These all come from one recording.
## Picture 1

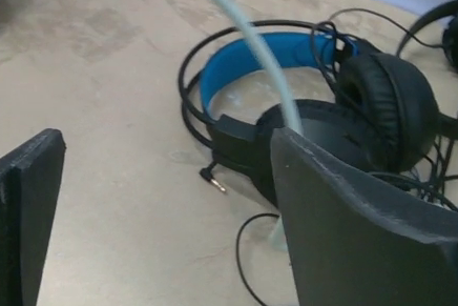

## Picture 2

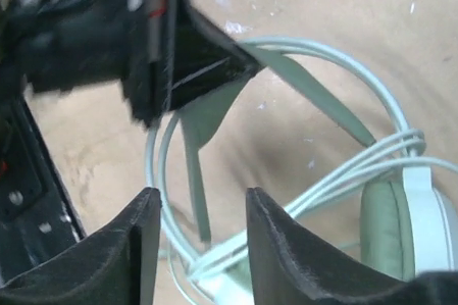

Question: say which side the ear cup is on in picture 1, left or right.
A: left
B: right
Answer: B

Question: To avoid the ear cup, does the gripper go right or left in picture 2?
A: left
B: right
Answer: A

